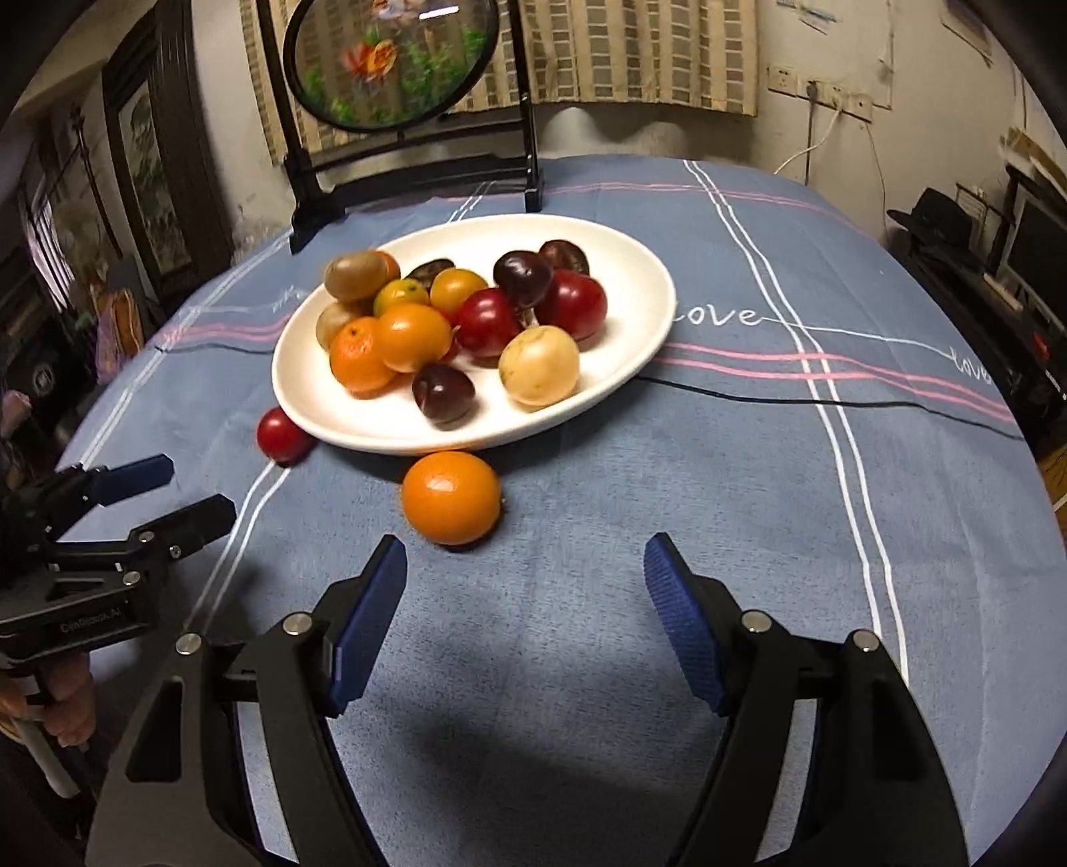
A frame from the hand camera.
Q1. Going by the photo, to move the plate near x=387, y=423 to where the dark cherry near x=561, y=254 is, would you go right or left?
A1. right

Q2. When the orange near x=357, y=365 is moved to the dark cherry near x=561, y=254, does it go right or left in the photo?
A2. right

Q3. In this photo, which way must the plate near x=387, y=423 travel vertically to reach the dark cherry near x=561, y=254: up or down?
A3. up

Q4. Compared to the dark cherry near x=561, y=254, which way vertically is the dark fruit near x=442, y=389 in the image, down or up?
A4. down

Q5. Please say whether the dark fruit near x=442, y=389 is narrow enough for gripper fingers that open to 8 centimetres. Reply YES or NO.
A5. YES

